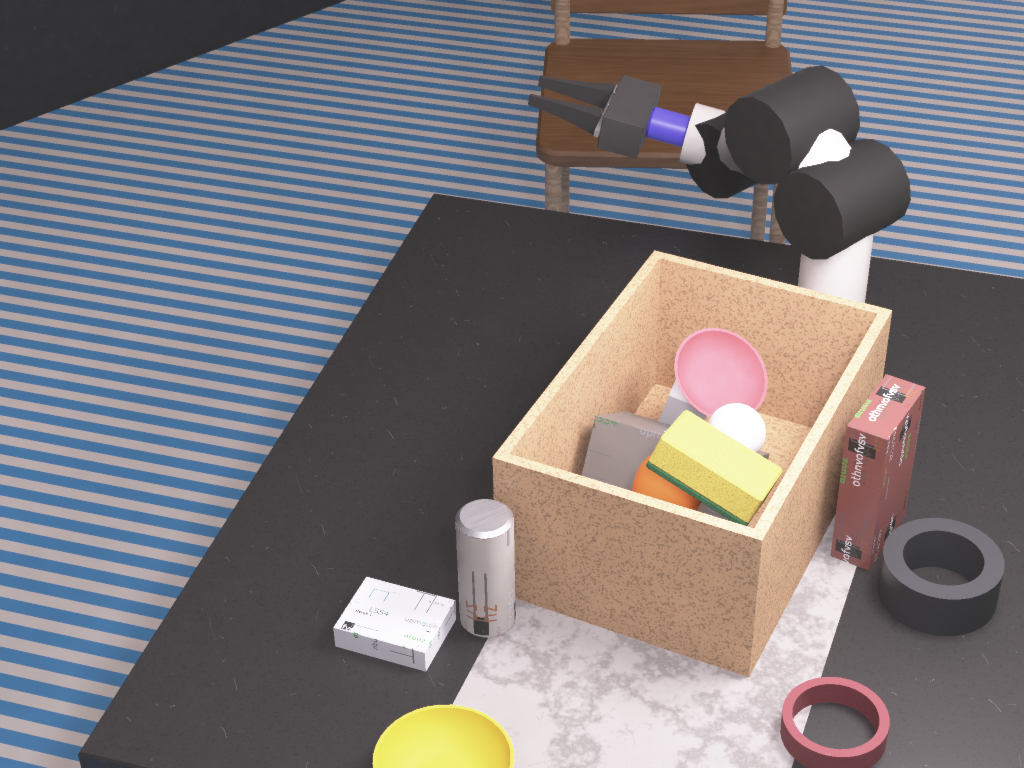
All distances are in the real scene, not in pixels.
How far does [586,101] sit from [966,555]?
0.851 meters

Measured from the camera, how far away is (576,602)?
168.3 cm

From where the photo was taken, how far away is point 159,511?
9.597 feet

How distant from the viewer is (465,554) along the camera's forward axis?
161.8cm

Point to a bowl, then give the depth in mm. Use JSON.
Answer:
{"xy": [719, 371], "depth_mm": 1821}

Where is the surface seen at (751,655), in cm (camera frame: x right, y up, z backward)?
(21.8, -24.7, -161.7)

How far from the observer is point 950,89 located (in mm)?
4026

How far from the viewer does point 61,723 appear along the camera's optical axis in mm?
2562

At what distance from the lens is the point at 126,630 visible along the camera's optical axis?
8.888 feet

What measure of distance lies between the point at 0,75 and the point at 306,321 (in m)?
1.064

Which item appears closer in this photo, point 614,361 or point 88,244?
point 614,361

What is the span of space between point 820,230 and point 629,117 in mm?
413

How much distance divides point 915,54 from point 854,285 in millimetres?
2387

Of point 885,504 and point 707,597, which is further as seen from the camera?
point 885,504

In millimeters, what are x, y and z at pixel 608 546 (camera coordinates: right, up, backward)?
(88, -148, -1621)

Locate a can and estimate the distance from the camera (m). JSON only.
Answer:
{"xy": [486, 567], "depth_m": 1.618}

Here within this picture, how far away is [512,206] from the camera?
7.512 feet

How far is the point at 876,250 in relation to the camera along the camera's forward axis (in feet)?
11.506

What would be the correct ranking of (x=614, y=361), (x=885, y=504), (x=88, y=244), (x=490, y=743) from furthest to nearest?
(x=88, y=244)
(x=614, y=361)
(x=885, y=504)
(x=490, y=743)
